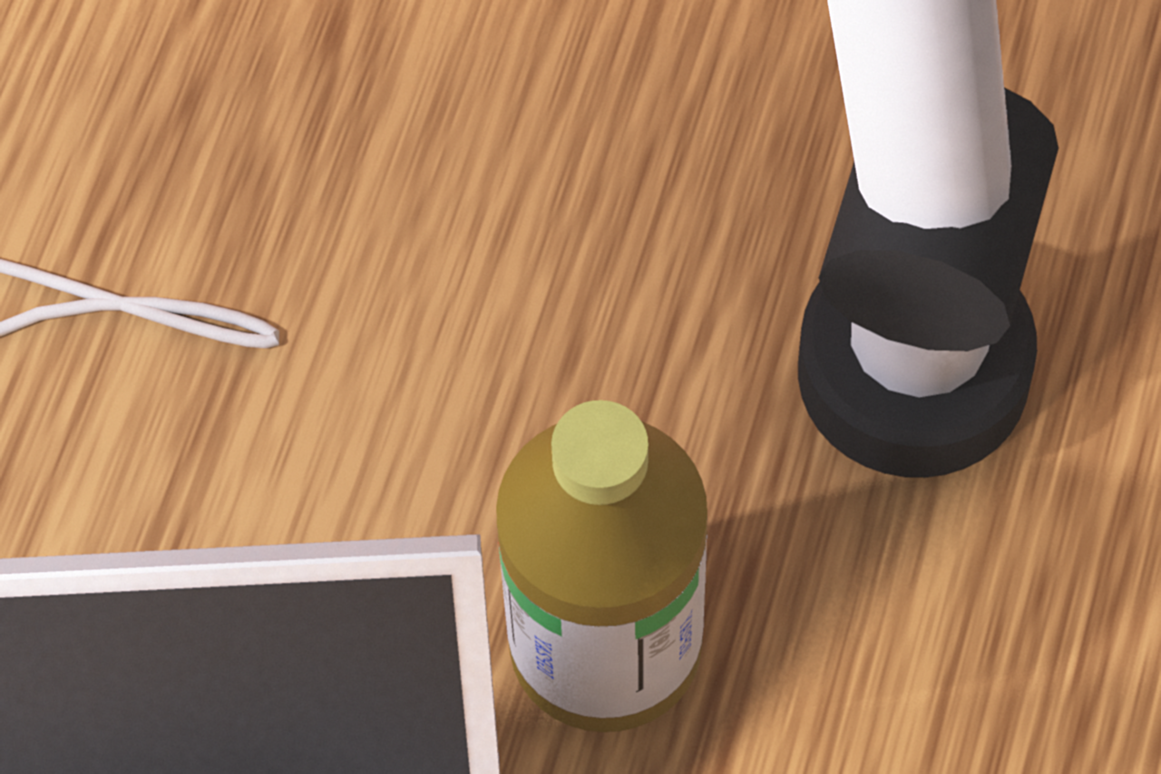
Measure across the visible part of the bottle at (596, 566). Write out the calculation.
Physical size: about 6.7 cm
Opposite edges: (501, 566), (705, 566)
Apparent size = 705 - 501 = 204 px
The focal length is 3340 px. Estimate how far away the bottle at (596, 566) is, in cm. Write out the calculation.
Depth = focal length * physical size / apparent size = 3340 * 6.7 / 204 = 109.7 cm
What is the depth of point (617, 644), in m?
1.097
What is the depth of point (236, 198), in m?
1.268
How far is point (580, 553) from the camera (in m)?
1.057
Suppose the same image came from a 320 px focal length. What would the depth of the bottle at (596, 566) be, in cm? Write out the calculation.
Depth = focal length * physical size / apparent size = 320 * 6.7 / 204 = 10.5 cm
